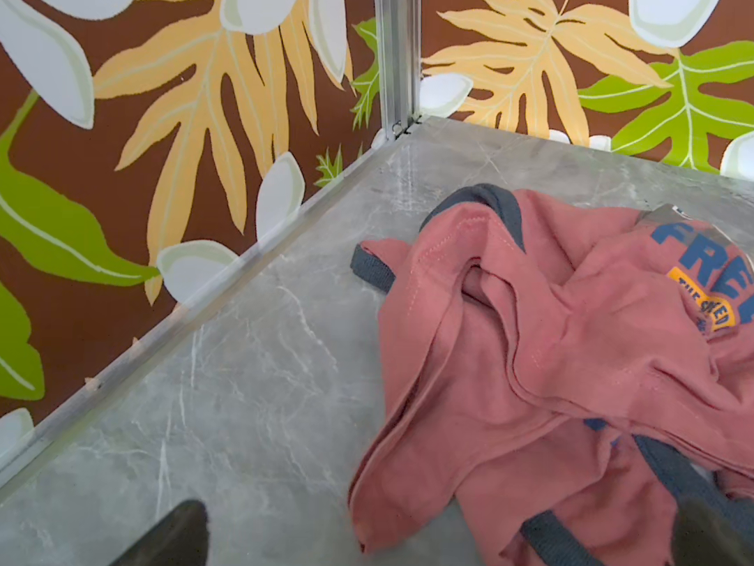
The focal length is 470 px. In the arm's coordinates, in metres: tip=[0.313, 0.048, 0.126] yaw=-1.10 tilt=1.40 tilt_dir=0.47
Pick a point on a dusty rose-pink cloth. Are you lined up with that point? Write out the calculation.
Dusty rose-pink cloth: at (536, 339)
Going straight down, the gripper lands: below the image
Error right in the image ≈ 0.053 m
Error up in the image ≈ 0.122 m
Image right, in the arm's axes = (cos(yaw), sin(yaw)) = (cos(-1.10), sin(-1.10)) = (0.454, -0.891)
Image up, in the arm's axes = (-sin(yaw), cos(yaw)) = (0.891, 0.454)
Move = error right · image right + error up · image up = 0.053 · (0.454, -0.891) + 0.122 · (0.891, 0.454) = (0.133, 0.008) m
Goal = tip + move = (0.313, 0.048) + (0.133, 0.008) = (0.446, 0.056) m
Distance to move = √(0.133² + 0.008²) = 0.133 m
Lined up (within 0.02 m)? 0.133 ≥ 0.02, so no
